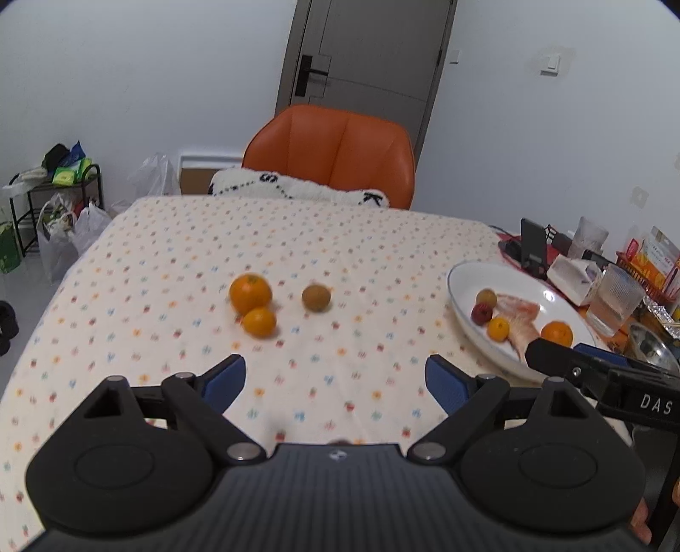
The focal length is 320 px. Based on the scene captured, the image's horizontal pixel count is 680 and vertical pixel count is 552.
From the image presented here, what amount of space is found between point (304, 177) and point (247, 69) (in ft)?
3.212

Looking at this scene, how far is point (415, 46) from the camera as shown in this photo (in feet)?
4.528

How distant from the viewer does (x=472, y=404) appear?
0.080 meters

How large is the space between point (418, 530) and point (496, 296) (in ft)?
1.148

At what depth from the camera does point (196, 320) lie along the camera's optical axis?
0.259m

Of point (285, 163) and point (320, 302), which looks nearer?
point (320, 302)

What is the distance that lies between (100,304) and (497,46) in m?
1.701

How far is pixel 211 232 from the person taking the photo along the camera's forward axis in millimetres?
393

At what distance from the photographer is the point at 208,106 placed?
1.361 metres

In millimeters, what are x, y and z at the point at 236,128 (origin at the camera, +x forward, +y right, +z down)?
(1476, -538, -824)

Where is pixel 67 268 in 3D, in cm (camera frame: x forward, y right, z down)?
(115.6, -135.3, -7.6)

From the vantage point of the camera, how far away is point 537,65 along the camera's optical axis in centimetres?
85.0

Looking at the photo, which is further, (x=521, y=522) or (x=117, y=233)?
(x=117, y=233)

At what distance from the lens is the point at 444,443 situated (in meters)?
0.063

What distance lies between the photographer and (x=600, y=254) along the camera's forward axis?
1.675ft

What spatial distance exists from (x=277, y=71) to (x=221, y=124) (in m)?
0.405

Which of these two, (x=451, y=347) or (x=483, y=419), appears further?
(x=451, y=347)

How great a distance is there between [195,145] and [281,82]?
1.844 ft

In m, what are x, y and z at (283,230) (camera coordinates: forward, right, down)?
(0.436, -0.075, -0.075)

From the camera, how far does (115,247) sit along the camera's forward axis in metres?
0.321

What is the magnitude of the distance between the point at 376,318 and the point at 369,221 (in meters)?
0.258

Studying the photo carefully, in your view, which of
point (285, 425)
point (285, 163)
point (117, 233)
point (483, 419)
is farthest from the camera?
point (285, 163)

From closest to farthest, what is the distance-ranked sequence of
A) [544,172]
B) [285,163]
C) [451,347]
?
[451,347], [285,163], [544,172]
